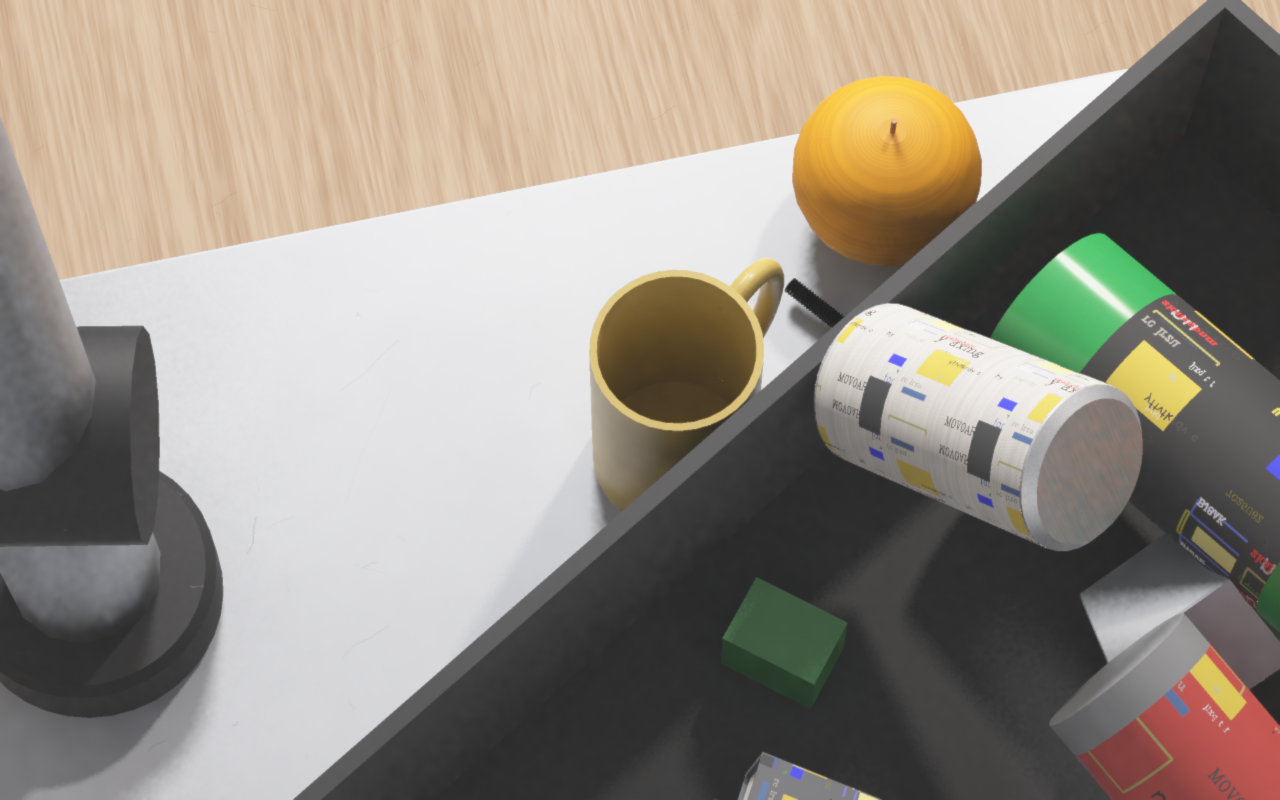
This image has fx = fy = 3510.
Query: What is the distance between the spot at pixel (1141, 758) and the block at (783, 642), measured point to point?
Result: 0.18 metres
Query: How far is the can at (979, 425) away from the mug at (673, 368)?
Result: 0.21 metres
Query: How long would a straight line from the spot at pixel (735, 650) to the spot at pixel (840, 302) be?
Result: 0.18 metres
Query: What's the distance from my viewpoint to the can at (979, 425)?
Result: 1.32 metres
